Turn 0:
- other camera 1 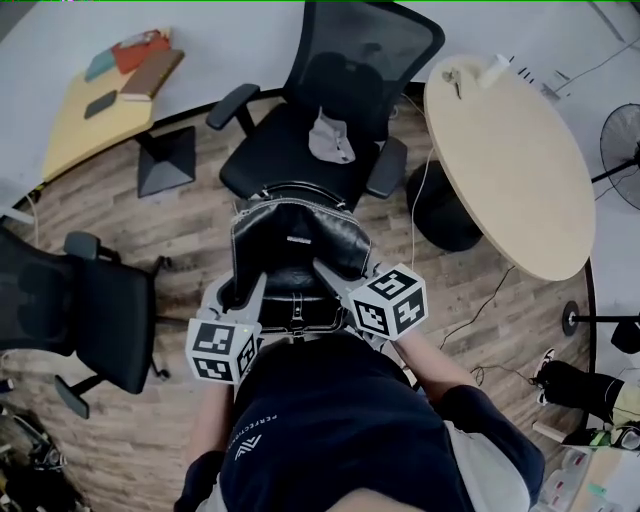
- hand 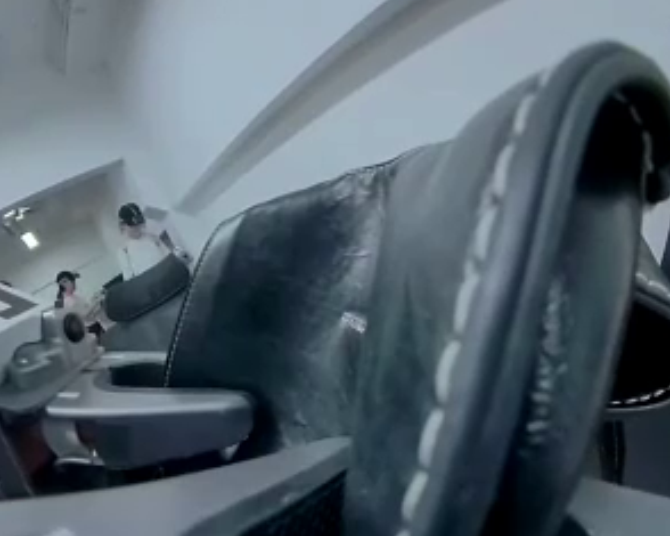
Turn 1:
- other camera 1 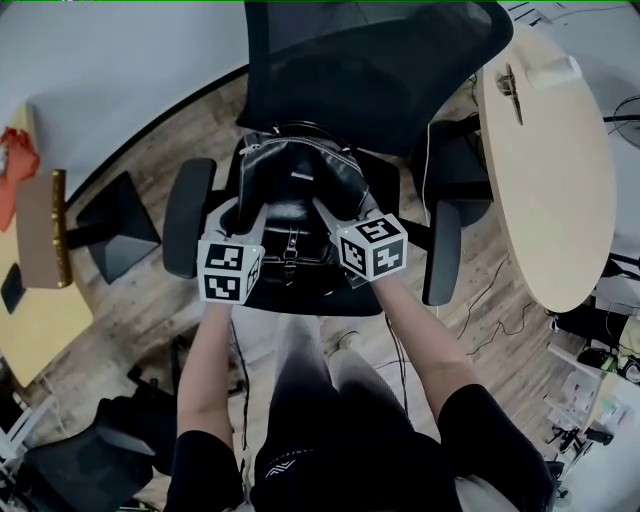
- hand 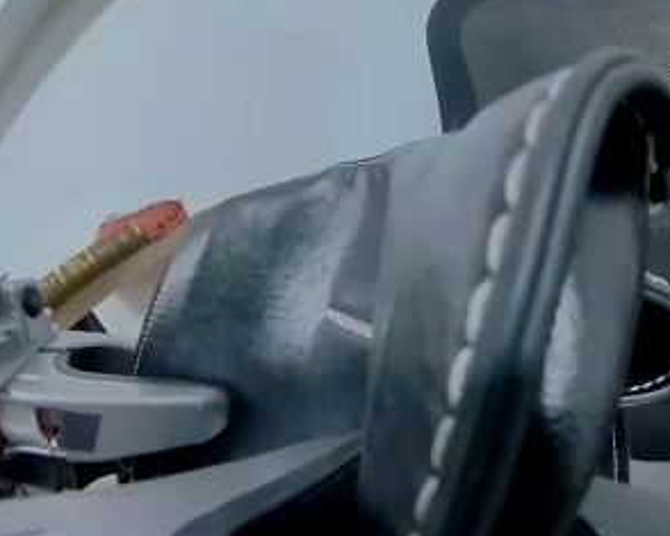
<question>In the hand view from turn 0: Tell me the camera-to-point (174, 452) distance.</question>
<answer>13.7 centimetres.</answer>
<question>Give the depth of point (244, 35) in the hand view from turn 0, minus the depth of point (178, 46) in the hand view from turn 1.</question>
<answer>80.5 centimetres.</answer>
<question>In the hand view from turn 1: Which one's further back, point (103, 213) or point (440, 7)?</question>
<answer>Point (103, 213).</answer>
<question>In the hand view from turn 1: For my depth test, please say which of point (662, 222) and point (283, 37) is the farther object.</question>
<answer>Point (283, 37).</answer>
